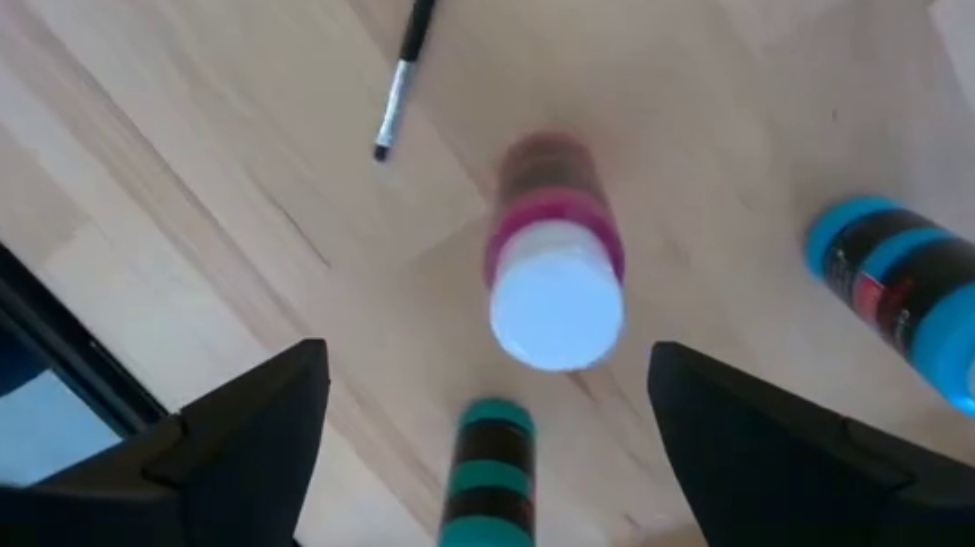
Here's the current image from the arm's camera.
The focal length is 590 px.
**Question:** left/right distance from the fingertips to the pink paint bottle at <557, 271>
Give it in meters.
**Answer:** 0.012 meters to the right, roughly.

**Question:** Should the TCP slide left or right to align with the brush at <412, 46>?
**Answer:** Confirmed: left.

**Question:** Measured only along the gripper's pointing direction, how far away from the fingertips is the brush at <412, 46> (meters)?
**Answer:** Around 0.109 meters forward.

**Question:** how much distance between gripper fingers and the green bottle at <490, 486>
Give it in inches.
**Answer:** The green bottle at <490, 486> is 4.4 inches away.

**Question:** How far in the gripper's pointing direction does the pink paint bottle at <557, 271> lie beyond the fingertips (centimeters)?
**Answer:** Approx. 1.1 centimeters.

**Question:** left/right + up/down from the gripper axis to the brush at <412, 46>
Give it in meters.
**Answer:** Move the gripper 0.020 meters to the left and 0.056 meters up.

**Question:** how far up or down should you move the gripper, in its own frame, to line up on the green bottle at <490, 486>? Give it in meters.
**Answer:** Shift 0.087 meters down.

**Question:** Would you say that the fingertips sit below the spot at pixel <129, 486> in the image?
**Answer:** No.

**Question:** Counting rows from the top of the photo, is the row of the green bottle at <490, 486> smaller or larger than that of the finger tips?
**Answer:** The row number is larger for the green bottle at <490, 486>.

